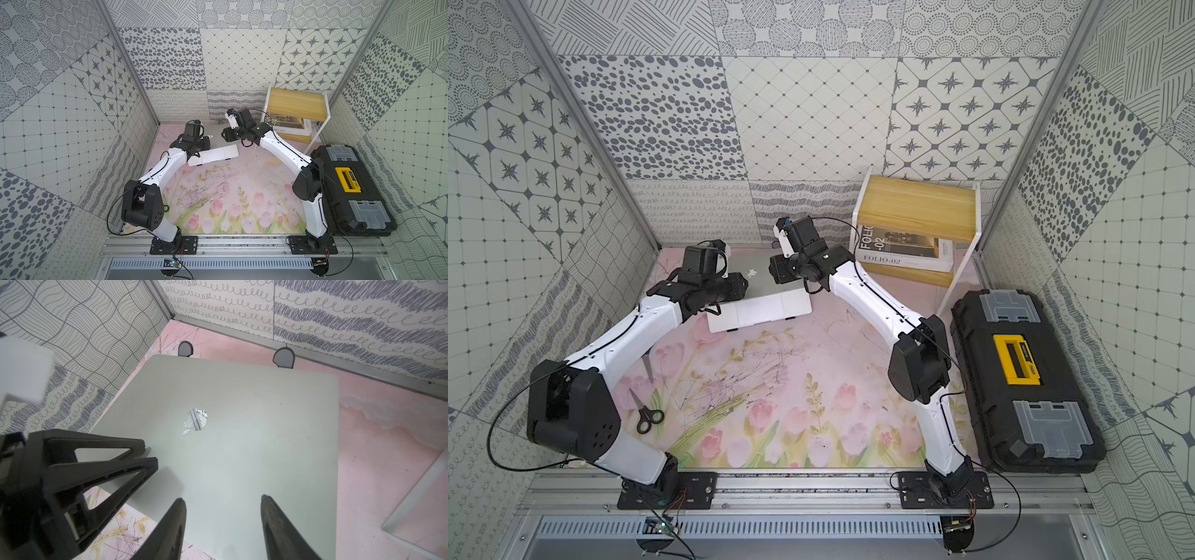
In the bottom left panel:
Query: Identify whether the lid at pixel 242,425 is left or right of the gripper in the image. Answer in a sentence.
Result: Compared with the jaws, the lid at pixel 242,425 is off to the right.
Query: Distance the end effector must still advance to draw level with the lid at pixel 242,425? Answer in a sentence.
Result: To be level with the lid at pixel 242,425, the gripper must still advance 9.8 centimetres.
